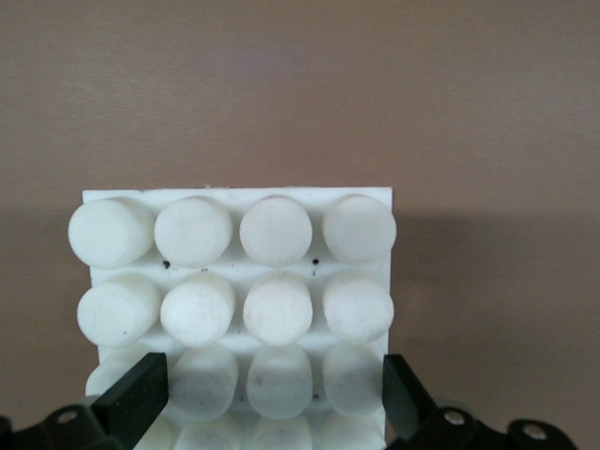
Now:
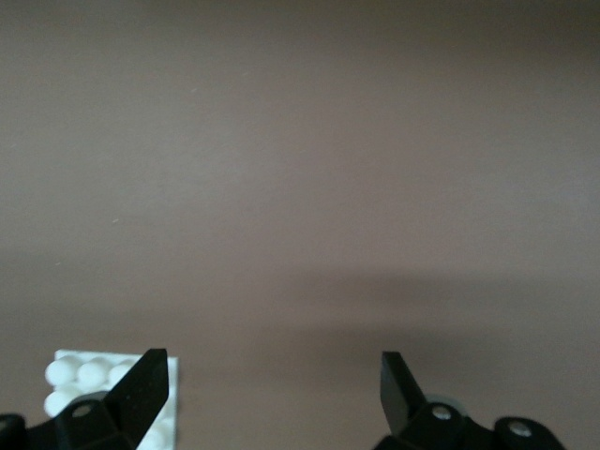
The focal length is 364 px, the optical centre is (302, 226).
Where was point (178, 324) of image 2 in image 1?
out of view
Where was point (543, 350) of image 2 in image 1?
[566, 251]
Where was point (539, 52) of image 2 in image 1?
out of view
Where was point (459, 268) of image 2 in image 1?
[380, 63]
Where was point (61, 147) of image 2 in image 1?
out of view
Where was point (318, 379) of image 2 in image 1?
[64, 339]
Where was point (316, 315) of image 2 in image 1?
[41, 193]
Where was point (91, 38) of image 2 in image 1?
out of view
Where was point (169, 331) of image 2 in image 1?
out of view
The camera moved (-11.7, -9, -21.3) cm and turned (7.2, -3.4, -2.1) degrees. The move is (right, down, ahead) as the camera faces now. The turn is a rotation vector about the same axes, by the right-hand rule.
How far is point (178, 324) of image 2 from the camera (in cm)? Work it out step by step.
In image 1: out of view, so can't triangulate
Depth by eye ~ 37.9 cm
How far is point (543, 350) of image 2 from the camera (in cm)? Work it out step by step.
In image 1: (566, 251)
Lens distortion: small
Without the rotation = (566, 251) rotated by (-7.2, 3.4, 2.1) degrees = (604, 311)
Disparity in x = 604 - 543 = 61 px
Pixels from centre = 604 - 302 = 302 px
Depth = (focal length * move right - pixels from centre * move ahead) / disparity = (364 * (-11.7) - 302 * (-21.3)) / 61 = (-4258.8 - (-6432.6)) / 61 = 2173.8 / 61 = 35.6 cm
